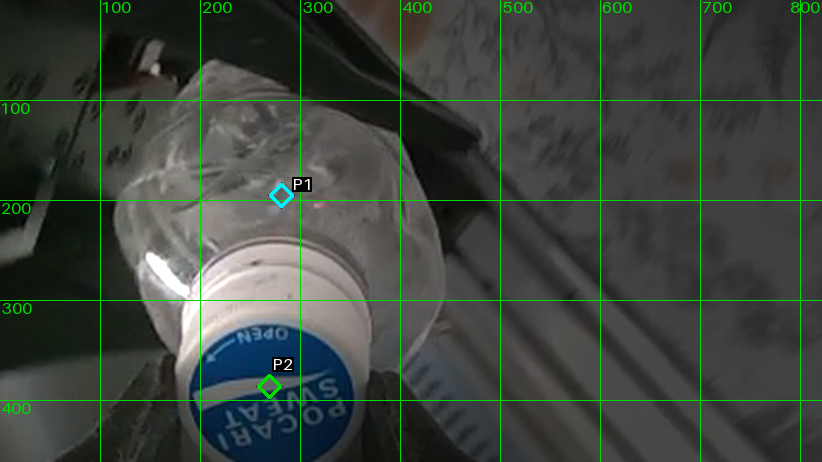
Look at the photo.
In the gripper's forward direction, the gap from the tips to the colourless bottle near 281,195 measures 45 millimetres.
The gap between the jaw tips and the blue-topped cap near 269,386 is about 17 millimetres.
